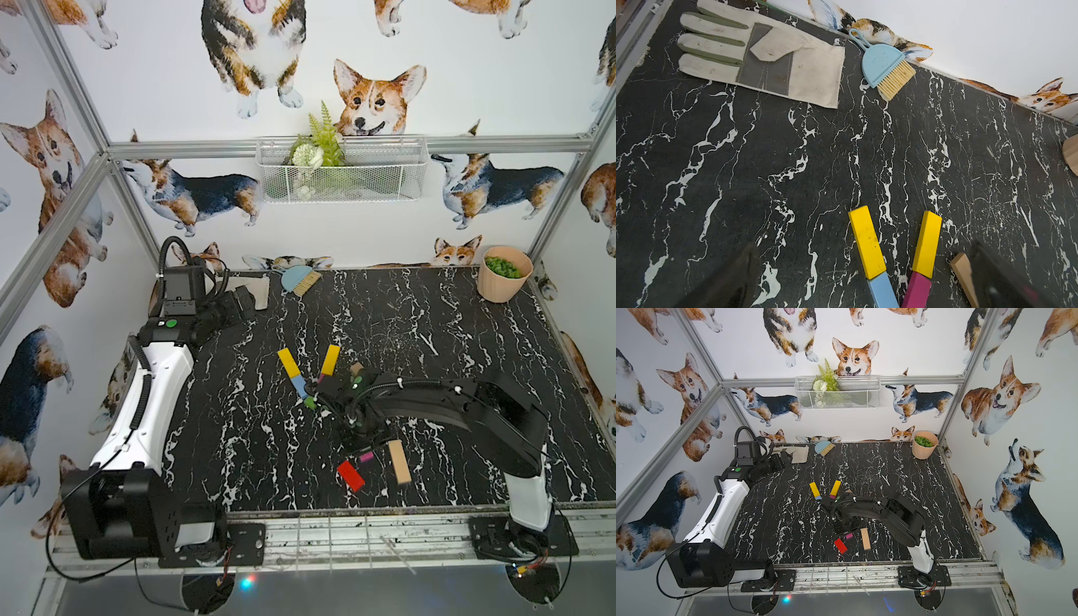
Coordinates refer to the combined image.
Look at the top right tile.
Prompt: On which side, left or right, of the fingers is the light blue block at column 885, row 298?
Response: right

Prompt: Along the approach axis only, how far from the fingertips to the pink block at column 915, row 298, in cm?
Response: 11.5

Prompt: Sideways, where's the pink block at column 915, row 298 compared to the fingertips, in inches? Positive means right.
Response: 2.8

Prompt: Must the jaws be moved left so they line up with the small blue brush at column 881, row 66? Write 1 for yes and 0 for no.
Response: 0

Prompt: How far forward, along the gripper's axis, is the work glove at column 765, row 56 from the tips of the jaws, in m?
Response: 0.309

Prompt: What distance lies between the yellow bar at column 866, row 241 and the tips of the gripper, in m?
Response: 0.243

